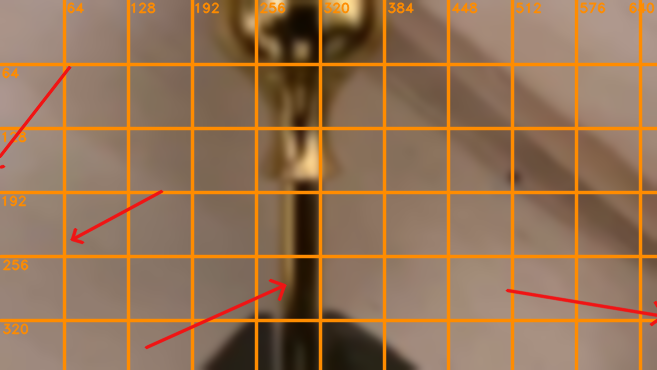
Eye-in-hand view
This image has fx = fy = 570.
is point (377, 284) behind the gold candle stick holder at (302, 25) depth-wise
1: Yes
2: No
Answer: 1
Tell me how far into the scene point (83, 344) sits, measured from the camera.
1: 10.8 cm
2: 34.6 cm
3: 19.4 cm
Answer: 1
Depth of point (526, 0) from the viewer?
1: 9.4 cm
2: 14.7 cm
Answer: 1
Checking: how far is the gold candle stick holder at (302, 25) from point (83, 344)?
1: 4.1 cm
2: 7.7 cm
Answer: 2
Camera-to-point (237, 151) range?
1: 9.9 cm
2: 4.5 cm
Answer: 1
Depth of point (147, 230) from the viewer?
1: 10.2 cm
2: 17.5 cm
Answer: 1
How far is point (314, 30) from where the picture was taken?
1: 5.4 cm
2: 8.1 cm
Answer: 2
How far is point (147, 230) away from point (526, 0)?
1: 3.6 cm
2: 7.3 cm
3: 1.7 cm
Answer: 2
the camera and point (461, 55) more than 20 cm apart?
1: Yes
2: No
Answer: 2
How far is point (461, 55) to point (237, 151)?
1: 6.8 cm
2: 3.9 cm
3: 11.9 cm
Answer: 2
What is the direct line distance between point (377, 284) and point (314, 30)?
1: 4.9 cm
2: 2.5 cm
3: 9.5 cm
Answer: 1
